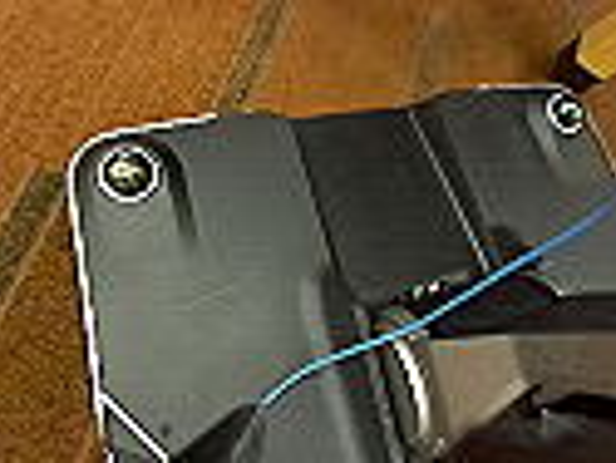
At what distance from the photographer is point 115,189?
0.420 m

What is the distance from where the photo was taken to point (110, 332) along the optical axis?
1.297 feet

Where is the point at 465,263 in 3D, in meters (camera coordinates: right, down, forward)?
(0.182, 0.037, 0.507)

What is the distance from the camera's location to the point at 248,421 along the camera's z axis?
11.2 centimetres

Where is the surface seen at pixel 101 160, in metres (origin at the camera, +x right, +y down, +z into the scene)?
(-0.192, -0.067, 0.425)

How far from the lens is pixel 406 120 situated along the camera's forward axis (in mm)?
577

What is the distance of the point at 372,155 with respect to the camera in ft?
1.777

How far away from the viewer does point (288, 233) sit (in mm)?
443

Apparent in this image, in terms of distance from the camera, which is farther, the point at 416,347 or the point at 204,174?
the point at 204,174

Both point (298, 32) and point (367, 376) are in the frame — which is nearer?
point (367, 376)

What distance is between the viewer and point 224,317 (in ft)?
1.348

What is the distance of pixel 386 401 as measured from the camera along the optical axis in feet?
1.277

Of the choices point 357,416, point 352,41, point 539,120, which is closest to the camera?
point 357,416

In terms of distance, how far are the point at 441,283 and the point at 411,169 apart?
0.482 feet

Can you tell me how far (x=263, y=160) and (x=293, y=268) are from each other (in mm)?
120

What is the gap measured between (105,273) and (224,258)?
10.3 cm

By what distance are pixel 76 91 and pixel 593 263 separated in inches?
30.90

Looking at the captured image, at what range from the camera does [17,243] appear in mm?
685

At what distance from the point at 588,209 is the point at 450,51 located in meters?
0.479

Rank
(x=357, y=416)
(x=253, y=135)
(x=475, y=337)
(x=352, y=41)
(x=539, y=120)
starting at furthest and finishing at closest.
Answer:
(x=352, y=41) > (x=539, y=120) > (x=253, y=135) > (x=357, y=416) > (x=475, y=337)

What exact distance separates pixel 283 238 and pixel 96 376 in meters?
0.198

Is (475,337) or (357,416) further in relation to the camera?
(357,416)

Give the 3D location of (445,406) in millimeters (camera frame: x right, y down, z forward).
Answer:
(105, 133, 333)
